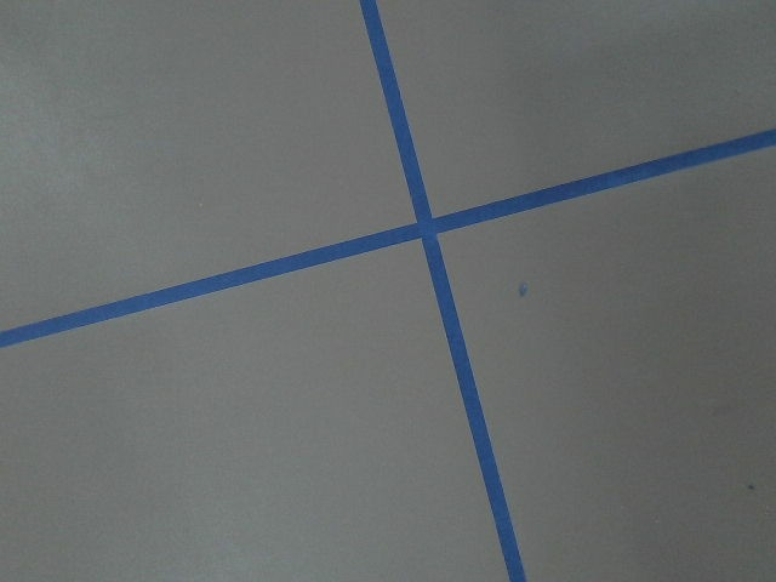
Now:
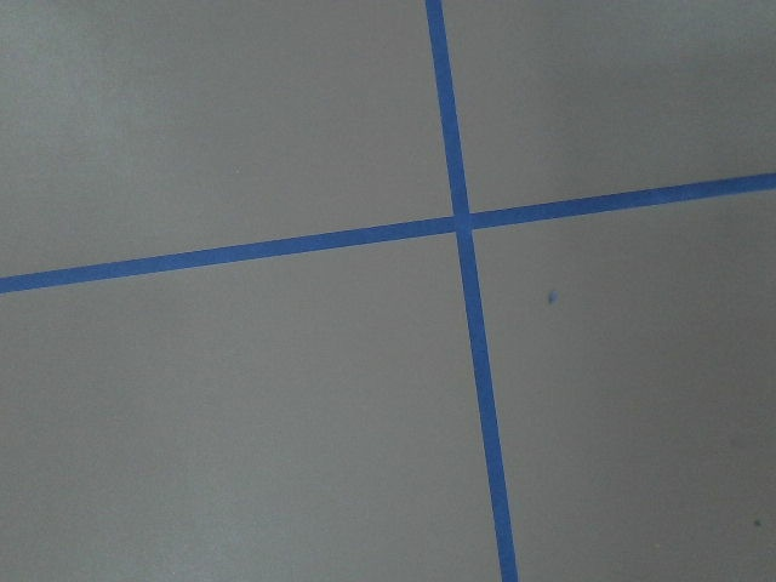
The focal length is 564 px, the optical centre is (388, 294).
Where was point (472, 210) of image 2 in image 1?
[434, 215]
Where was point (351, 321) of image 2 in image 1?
[329, 338]
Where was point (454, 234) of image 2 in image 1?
[419, 240]
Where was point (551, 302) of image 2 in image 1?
[522, 295]
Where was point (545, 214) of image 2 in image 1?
[505, 209]
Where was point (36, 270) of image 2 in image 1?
[16, 326]
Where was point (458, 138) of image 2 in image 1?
[413, 146]
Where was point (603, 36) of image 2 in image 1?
[541, 30]
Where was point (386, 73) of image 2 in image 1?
[334, 91]
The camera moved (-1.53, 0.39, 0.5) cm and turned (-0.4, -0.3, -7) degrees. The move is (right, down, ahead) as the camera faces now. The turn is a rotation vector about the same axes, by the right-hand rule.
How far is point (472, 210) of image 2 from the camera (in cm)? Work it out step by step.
Same point in image 1: (434, 215)
Lens distortion: small
Corrected for the turn = (434, 215) rotated by (0.4, 0.3, 7) degrees = (447, 217)
Parallax in x = 447 - 472 = -25 px
Pixels from centre = 447 - 388 = 59 px
Depth = (focal length · move right - pixels from centre · move ahead) / parallax = (564 · (-1.53) - 59 · 0.5) / (-25) = (-862.92 - 29.5) / (-25) = -892.42 / (-25) = 35.7 cm
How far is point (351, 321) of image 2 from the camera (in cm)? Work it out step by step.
Same point in image 1: (329, 338)
Lens distortion: small
Corrected for the turn = (329, 338) rotated by (0.4, 0.3, 7) degrees = (327, 327)
Parallax in x = 327 - 351 = -24 px
Pixels from centre = 327 - 388 = -61 px
Depth = (focal length · move right - pixels from centre · move ahead) / parallax = (564 · (-1.53) - (-61) · 0.5) / (-24) = (-862.92 - (-30.5)) / (-24) = -832.42 / (-24) = 34.7 cm
